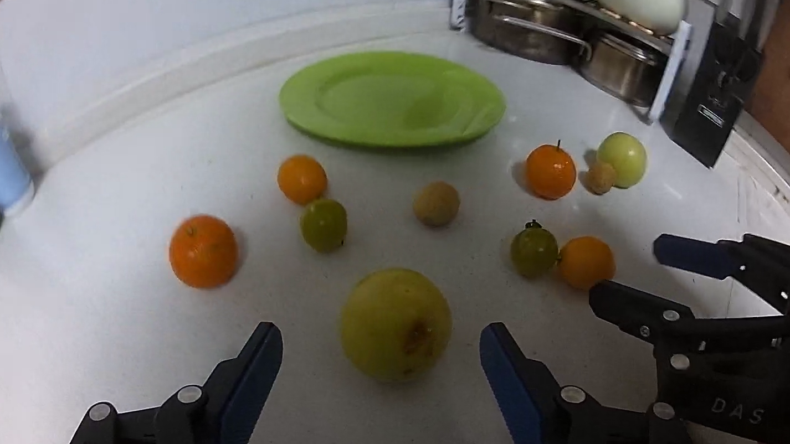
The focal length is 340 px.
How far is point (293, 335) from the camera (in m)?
0.162
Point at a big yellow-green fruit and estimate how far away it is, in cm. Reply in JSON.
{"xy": [395, 316], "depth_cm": 12.1}
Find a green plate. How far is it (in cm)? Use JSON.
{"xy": [358, 98], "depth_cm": 31.9}
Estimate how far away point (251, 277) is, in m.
0.185
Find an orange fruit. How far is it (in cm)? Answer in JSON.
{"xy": [201, 246], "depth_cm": 15.9}
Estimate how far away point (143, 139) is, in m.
0.292
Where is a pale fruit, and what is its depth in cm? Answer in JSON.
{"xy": [620, 151], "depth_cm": 23.0}
